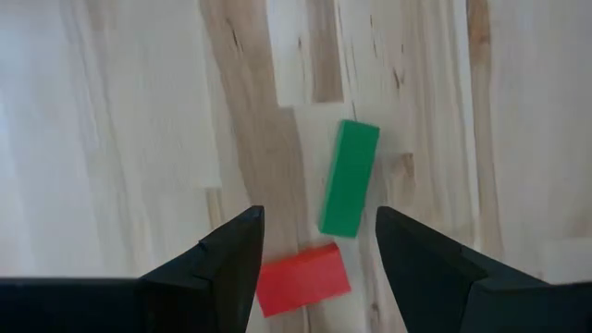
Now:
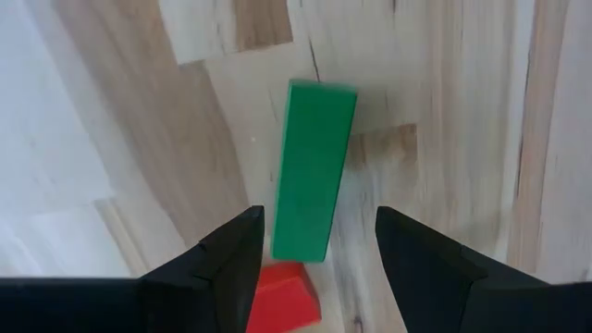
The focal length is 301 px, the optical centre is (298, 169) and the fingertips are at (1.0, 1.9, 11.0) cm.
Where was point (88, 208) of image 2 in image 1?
[199, 191]
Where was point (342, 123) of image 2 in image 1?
[371, 147]
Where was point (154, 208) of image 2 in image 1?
[241, 194]
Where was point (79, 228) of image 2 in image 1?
[188, 206]
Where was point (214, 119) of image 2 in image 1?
[293, 142]
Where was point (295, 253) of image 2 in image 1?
[337, 229]
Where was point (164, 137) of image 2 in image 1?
[260, 149]
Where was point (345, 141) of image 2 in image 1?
[372, 159]
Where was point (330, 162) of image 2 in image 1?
[362, 172]
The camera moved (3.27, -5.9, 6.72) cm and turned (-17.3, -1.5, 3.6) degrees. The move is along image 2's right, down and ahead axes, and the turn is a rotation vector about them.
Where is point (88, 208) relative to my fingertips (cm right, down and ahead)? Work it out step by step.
In image 1: (199, 191)
Lens distortion: small
Corrected for the turn = (199, 191) rotated by (17.3, 1.5, -3.6) degrees = (204, 105)
Disparity in x = 204 - 88 = 116 px
Pixels from centre = 204 - 298 = -94 px
Depth = (focal length * move right - pixels from centre * move ahead) / disparity = (301 * 3.27 - (-94) * 6.72) / 116 = (984.27 - (-631.68)) / 116 = 1615.95 / 116 = 13.9 cm
Right of the camera = (x - centre x) * depth / focal length = (88 - 298) * 13.9 / 301 = -9.7 cm
Down from the camera = (y - centre y) * depth / focal length = (208 - 169) * 13.9 / 301 = 1.8 cm
From the fingertips = (right, down, depth) - fingertips = (-9.7, 1.8, 13.9) - (1.0, 1.9, 11.0) = (-10.7, -0.1, 2.9) cm
Would the fingertips close on that exact spot? no
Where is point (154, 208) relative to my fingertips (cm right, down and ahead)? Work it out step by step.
In image 1: (241, 194)
Lens distortion: small
Corrected for the turn = (241, 194) rotated by (17.3, 1.5, -3.6) degrees = (247, 106)
Disparity in y = 106 - 208 = -102 px
Pixels from centre = 106 - 169 = -63 px
Depth = (focal length * move down - pixels from centre * move ahead) / disparity = (301 * (-5.9) - (-63) * 6.72) / (-102) = (-1775.9 - (-423.36)) / (-102) = -1352.54 / (-102) = 13.3 cm
Right of the camera = (x - centre x) * depth / focal length = (154 - 298) * 13.3 / 301 = -6.4 cm
Down from the camera = (y - centre y) * depth / focal length = (208 - 169) * 13.3 / 301 = 1.7 cm
From the fingertips = (right, down, depth) - fingertips = (-6.4, 1.7, 13.3) - (1.0, 1.9, 11.0) = (-7.4, -0.2, 2.3) cm
Would the fingertips close on that exact spot? no
